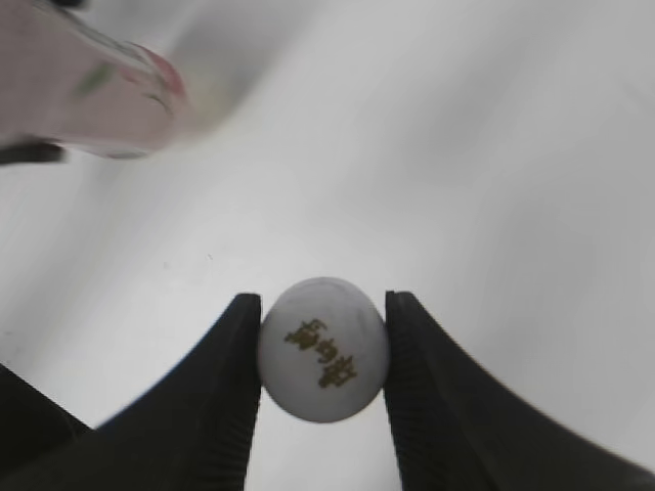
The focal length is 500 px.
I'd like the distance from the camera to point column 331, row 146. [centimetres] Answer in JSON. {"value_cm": 35.3}
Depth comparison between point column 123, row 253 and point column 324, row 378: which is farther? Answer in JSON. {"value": "point column 123, row 253"}
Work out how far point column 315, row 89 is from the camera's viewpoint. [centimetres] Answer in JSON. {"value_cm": 35.4}
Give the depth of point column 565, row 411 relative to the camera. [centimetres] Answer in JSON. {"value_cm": 34.6}
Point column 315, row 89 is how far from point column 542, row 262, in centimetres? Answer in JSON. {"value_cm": 19.7}
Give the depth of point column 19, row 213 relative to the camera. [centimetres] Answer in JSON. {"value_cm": 36.4}
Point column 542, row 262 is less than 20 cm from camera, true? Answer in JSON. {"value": false}
